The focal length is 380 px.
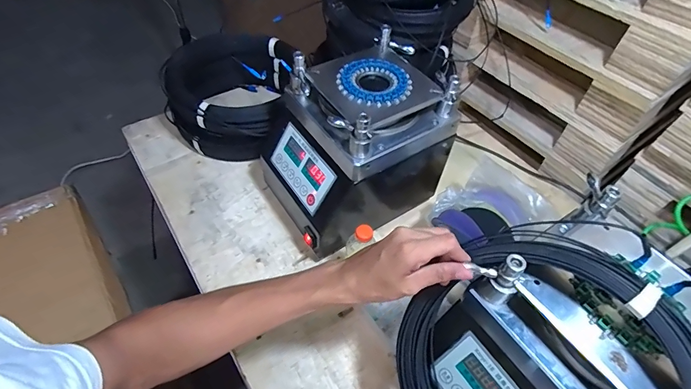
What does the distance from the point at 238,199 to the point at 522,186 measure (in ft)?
1.779

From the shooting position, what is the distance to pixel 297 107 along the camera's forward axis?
2.140 feet

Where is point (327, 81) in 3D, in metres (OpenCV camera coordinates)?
(-0.029, -0.183, 0.616)

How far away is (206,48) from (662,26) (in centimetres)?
91.2

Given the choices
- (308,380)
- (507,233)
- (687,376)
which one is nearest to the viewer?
(687,376)

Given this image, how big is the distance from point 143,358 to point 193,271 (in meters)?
0.323

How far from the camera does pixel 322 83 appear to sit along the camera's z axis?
0.619 meters

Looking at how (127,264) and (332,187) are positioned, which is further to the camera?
(127,264)

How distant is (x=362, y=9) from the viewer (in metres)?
0.865

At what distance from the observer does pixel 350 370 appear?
0.593 metres

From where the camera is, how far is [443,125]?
24.59 inches

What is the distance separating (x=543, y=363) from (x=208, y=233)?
59.4cm

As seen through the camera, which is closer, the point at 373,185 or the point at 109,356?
the point at 109,356

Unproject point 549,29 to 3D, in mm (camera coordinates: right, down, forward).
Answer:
(469, -378, 876)

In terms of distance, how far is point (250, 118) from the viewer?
75.8 centimetres

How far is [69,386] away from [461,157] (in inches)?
31.72

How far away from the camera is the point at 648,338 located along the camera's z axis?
0.363 metres

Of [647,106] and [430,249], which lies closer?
[430,249]

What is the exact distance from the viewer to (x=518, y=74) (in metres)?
0.958

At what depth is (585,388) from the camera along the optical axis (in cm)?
37.2

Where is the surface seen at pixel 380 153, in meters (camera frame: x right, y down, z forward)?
(0.052, -0.062, 0.571)

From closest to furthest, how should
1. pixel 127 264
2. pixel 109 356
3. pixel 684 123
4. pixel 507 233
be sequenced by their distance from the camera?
pixel 109 356 → pixel 507 233 → pixel 684 123 → pixel 127 264

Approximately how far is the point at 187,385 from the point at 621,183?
1.214 m
